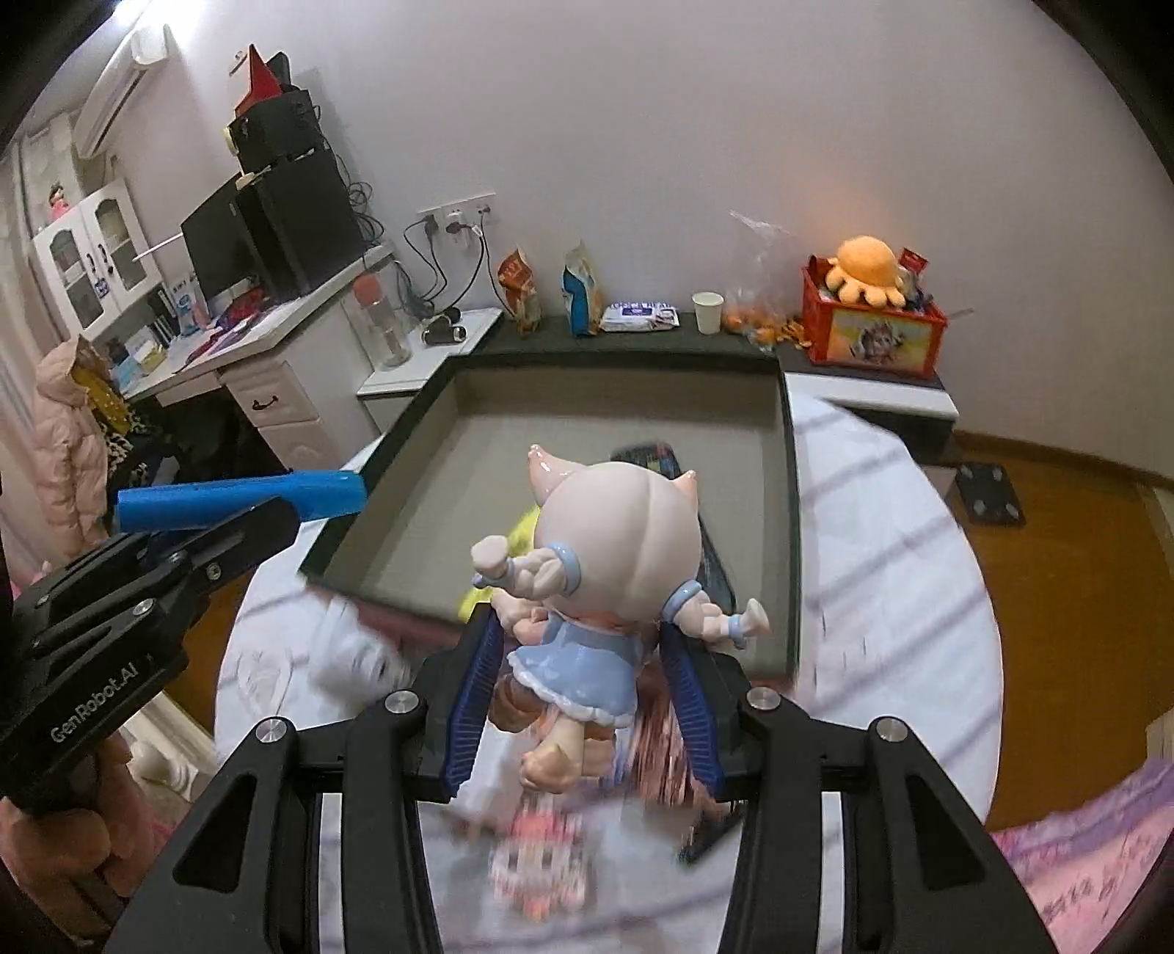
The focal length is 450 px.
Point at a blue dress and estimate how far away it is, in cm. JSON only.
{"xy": [580, 671], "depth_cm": 9.4}
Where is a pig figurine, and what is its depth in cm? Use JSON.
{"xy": [613, 561], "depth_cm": 9.0}
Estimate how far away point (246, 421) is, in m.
1.510
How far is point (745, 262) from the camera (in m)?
0.888
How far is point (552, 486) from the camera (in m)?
0.105
